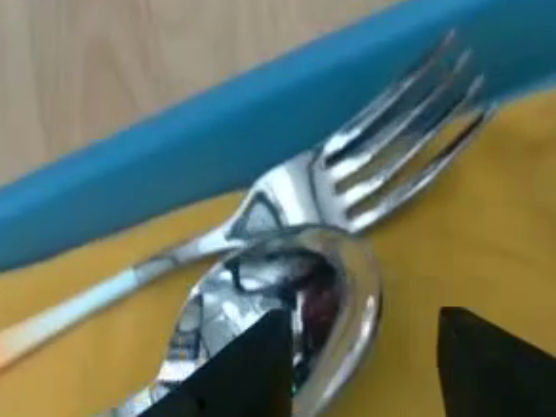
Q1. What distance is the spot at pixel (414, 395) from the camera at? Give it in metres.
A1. 0.127 metres.

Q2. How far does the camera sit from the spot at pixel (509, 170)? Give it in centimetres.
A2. 13.3 centimetres.

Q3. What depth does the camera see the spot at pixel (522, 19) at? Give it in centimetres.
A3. 13.3 centimetres.

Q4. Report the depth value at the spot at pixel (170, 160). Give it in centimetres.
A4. 16.1 centimetres.

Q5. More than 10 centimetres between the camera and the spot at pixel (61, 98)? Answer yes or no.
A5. Yes.

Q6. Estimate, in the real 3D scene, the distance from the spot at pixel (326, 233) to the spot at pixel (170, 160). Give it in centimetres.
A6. 5.0 centimetres.

